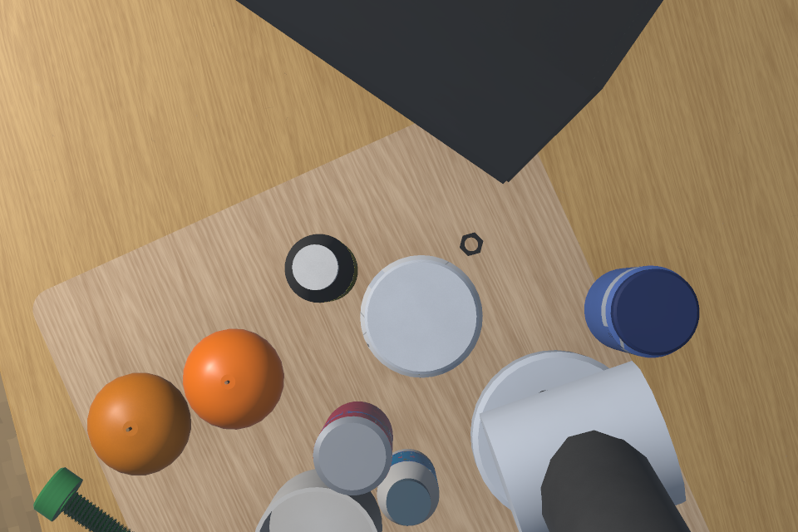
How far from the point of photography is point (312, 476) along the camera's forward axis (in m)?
1.020

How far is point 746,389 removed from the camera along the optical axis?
1067 millimetres

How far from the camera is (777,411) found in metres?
1.067

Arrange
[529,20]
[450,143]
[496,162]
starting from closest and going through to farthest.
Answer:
[529,20] < [496,162] < [450,143]

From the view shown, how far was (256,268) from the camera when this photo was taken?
3.503 feet

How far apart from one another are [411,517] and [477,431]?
0.118 metres

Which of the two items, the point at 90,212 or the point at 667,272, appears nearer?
the point at 667,272

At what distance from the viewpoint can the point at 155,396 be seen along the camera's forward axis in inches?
39.61

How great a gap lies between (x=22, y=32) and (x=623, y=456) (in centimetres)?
56.6

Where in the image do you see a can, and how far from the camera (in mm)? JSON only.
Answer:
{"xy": [354, 449], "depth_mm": 932}

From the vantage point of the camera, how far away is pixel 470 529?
1.064 metres

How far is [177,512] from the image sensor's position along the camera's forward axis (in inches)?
41.91

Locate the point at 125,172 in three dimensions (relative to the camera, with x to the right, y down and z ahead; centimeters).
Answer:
(-21.0, -7.2, 107.0)

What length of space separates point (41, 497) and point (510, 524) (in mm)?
351

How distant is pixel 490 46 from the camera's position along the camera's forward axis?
24.41 inches

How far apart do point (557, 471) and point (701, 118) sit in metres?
0.353

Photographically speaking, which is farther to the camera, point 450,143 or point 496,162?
point 450,143

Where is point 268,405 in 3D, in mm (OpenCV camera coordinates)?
(-95, 101, 1015)
